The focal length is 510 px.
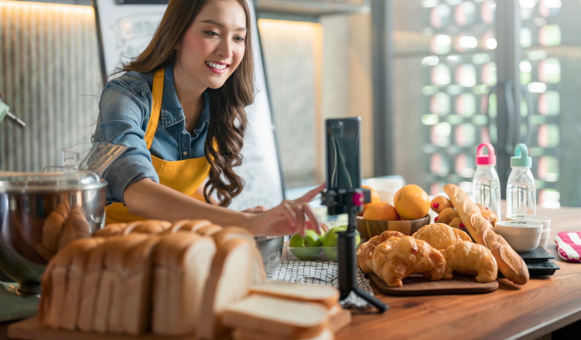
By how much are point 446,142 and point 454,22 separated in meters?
1.00

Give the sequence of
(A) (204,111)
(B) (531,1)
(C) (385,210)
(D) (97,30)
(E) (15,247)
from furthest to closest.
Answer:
1. (B) (531,1)
2. (D) (97,30)
3. (A) (204,111)
4. (C) (385,210)
5. (E) (15,247)

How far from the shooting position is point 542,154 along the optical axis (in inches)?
146

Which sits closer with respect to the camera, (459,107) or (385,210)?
(385,210)

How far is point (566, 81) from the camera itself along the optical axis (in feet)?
11.6

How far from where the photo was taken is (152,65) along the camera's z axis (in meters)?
1.64

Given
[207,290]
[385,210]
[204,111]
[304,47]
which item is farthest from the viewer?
[304,47]

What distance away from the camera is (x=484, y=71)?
3982 millimetres

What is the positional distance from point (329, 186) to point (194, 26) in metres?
0.83

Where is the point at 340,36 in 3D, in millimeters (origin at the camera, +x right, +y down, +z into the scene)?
(469, -1245, 4723)

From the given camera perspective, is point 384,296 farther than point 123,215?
No

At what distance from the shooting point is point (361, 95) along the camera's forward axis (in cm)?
485

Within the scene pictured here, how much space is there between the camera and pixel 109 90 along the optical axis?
1454 millimetres

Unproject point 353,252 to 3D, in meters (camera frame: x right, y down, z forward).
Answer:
(0.13, 0.16, 1.01)

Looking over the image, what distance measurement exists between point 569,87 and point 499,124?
1.71 feet

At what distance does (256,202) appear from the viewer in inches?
127

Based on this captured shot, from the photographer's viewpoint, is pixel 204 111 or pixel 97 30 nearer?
pixel 204 111

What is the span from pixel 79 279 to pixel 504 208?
185 centimetres

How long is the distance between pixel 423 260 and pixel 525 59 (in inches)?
123

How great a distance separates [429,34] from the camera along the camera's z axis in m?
4.39

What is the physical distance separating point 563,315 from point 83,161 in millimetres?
1026

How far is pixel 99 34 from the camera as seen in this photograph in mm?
2885

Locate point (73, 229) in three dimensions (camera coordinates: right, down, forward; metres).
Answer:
(-0.41, 0.11, 0.96)
